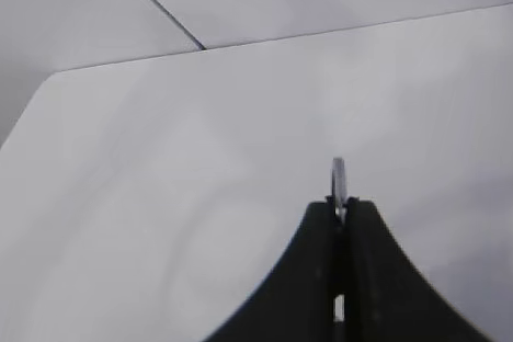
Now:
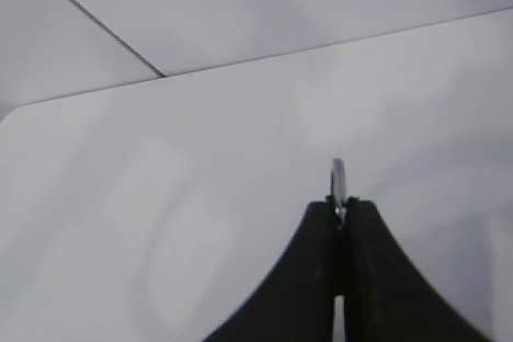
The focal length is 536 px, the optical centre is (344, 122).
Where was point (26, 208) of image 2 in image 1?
[69, 169]
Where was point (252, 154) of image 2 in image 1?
[294, 125]
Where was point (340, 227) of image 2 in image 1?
on the gripper
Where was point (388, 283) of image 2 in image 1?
on the gripper
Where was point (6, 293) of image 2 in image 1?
[51, 247]
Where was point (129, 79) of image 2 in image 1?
[170, 50]
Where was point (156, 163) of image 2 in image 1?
[198, 131]
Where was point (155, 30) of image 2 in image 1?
[201, 3]
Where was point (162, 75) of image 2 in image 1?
[203, 47]
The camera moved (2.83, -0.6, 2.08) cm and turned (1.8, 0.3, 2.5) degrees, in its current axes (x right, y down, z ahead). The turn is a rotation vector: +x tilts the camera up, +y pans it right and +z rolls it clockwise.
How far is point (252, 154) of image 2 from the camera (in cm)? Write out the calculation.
In image 1: (294, 125)
Lens distortion: small
With the camera's turn undone = (294, 125) rotated by (-1.8, -0.3, -2.5) degrees = (292, 144)
Shift in x = 292 - 252 = 40 px
Pixels from centre = 292 - 344 = -52 px
Depth = (focal length * move right - pixels from centre * move ahead) / shift = (536 * 2.83 - (-52) * 2.08) / 40 = (1516.88 - (-108.16)) / 40 = 1625.04 / 40 = 40.6 cm
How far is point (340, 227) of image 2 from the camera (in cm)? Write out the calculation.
In image 1: it moves with the camera, so can't triangulate
Estimated depth ~ 10.2 cm
